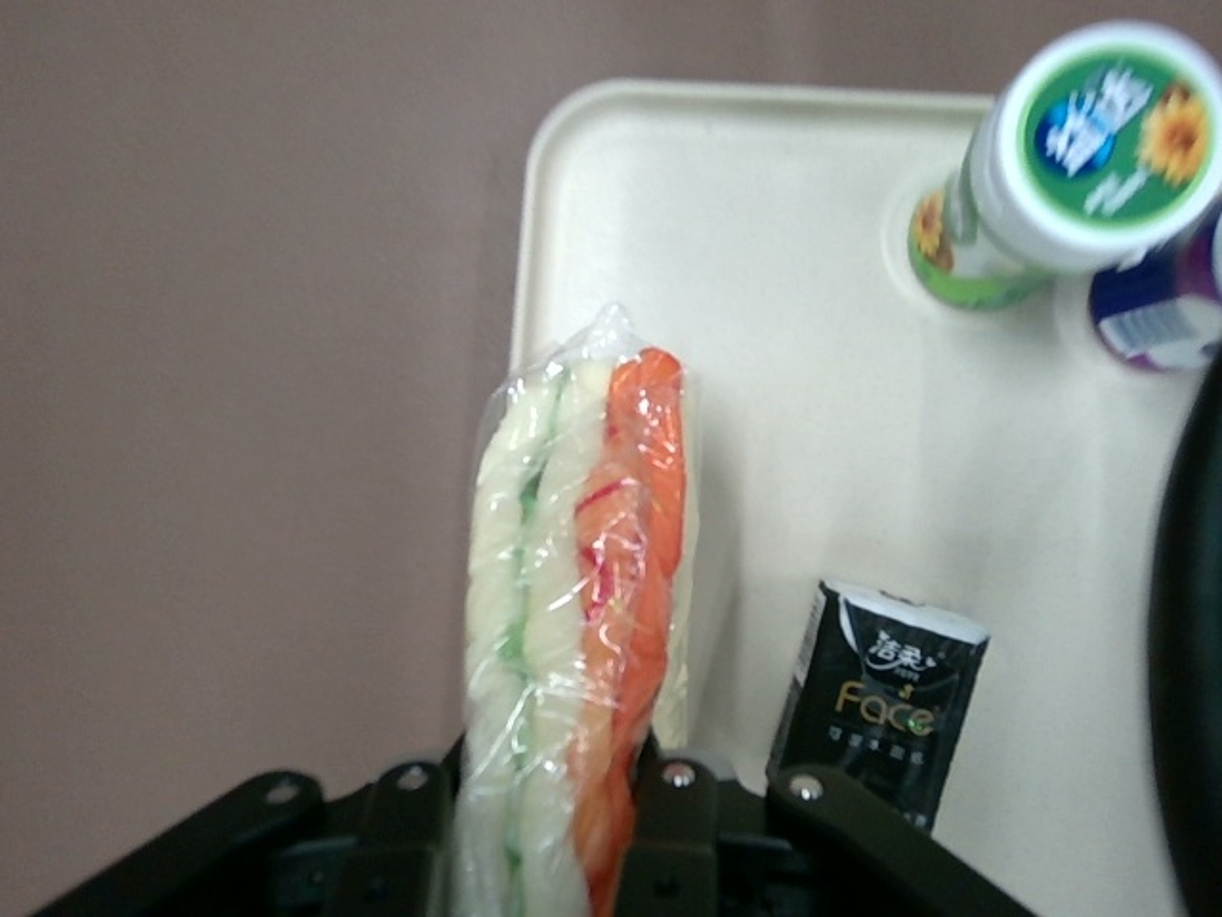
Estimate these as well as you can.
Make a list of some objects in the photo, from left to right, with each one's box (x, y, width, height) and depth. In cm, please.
- white plastic tray: [512, 82, 687, 835], 25.6 cm
- black tissue packet: [769, 581, 220, 250], 23.1 cm
- green white plastic bottle: [909, 21, 313, 288], 17.4 cm
- purple plastic bottle: [1090, 206, 132, 165], 21.7 cm

